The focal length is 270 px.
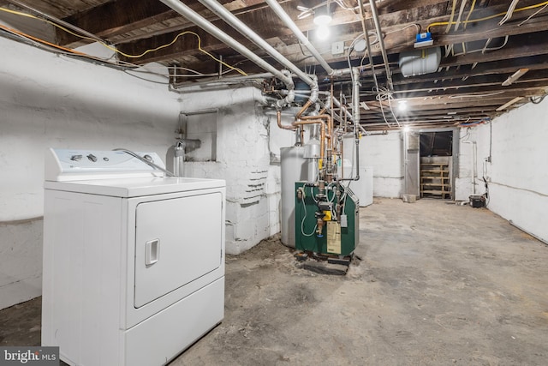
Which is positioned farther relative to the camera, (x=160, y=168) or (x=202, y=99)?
(x=202, y=99)

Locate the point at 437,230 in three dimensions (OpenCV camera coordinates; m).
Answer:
(2.71, 0.78, 4.40)

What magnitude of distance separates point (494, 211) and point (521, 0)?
5.35 meters

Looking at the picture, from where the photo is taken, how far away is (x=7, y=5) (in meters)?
2.01

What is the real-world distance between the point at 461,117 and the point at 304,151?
15.8ft

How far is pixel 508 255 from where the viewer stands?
3.23 m

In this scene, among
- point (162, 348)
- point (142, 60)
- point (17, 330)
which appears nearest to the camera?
point (162, 348)

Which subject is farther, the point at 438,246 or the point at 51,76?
the point at 438,246

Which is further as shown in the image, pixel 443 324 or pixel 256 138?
pixel 256 138

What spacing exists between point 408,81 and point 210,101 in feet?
8.25

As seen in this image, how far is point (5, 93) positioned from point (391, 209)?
6.53m

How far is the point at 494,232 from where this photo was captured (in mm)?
4227

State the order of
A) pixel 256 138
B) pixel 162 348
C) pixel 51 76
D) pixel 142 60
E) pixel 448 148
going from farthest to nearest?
pixel 448 148
pixel 256 138
pixel 142 60
pixel 51 76
pixel 162 348

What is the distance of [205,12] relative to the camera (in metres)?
2.01

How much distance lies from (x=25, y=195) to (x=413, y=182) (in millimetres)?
8228

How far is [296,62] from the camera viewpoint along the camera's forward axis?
2939 mm

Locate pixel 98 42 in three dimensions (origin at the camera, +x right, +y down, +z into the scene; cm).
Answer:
(-164, -131, 248)

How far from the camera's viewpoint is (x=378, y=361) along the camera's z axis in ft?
4.95

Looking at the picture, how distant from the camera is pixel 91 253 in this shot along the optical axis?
136 cm

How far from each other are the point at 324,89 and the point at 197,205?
9.99ft

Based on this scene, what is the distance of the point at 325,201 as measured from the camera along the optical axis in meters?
2.82

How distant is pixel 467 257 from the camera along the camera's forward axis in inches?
124

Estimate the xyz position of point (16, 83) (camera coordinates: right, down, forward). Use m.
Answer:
(-1.95, -0.75, 2.02)
